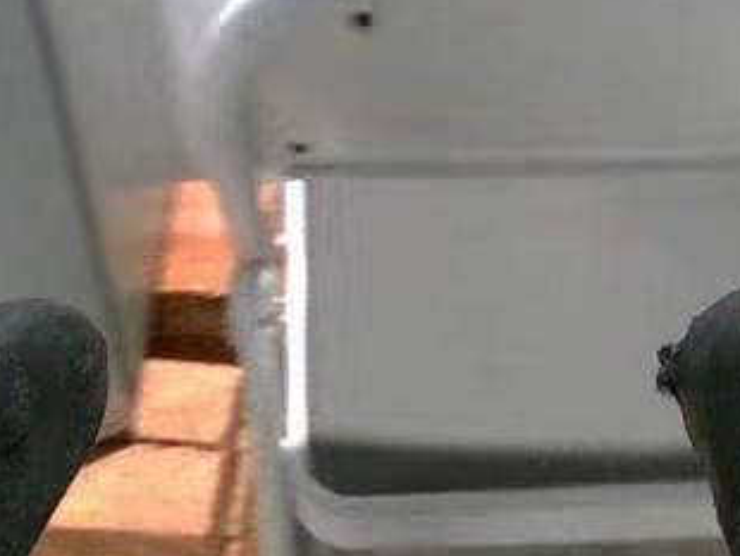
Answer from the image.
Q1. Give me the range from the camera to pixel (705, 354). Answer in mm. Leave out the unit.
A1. 101

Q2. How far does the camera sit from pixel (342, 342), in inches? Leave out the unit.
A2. 23

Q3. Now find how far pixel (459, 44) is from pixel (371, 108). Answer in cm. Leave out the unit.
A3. 5

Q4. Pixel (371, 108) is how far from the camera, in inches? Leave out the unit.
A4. 14

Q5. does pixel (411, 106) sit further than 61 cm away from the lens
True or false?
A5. false

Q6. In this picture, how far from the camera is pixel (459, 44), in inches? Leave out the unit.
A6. 13

